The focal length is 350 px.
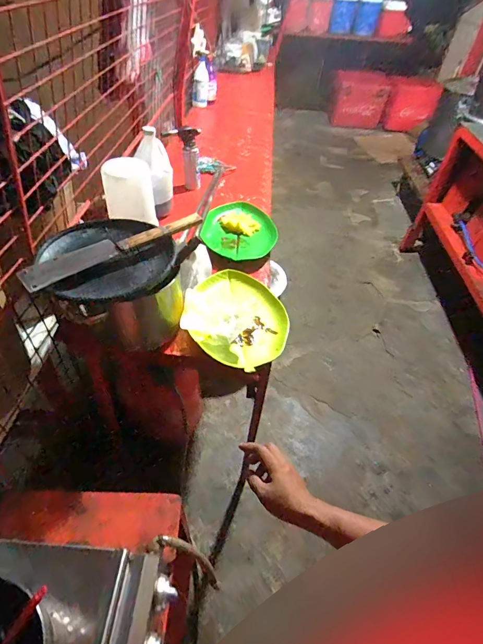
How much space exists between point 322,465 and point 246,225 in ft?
3.632

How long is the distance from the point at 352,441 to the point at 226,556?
72.7 cm

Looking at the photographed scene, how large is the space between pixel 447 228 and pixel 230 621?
2.528 m

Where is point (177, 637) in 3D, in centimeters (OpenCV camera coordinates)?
(-20.9, 103.0, 113.4)

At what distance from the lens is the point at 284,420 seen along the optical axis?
65.88 inches

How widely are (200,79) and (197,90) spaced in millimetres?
74

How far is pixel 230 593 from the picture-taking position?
1.240m

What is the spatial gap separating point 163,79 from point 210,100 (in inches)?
20.92

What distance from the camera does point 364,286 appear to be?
245.6 cm

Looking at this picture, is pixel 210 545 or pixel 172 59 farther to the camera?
pixel 172 59

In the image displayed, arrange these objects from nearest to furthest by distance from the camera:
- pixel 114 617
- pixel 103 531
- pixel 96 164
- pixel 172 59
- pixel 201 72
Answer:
pixel 114 617 < pixel 103 531 < pixel 96 164 < pixel 172 59 < pixel 201 72

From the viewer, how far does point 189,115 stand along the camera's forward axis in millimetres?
2141

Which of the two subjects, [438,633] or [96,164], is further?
[96,164]

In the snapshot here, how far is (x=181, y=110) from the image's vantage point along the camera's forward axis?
2042 millimetres

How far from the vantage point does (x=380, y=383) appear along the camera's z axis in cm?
200.7

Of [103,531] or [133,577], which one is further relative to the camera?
[103,531]

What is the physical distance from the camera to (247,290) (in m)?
1.027

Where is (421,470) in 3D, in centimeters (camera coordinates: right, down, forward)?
(79.2, 65.2, 152.5)

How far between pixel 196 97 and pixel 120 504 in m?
2.402

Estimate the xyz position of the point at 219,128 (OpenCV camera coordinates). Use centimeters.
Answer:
(-13.3, -119.3, 213.7)

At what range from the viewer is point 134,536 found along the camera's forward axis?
0.750 meters

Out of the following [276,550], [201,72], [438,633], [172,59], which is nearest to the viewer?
[438,633]

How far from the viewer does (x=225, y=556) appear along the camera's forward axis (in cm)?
130.1
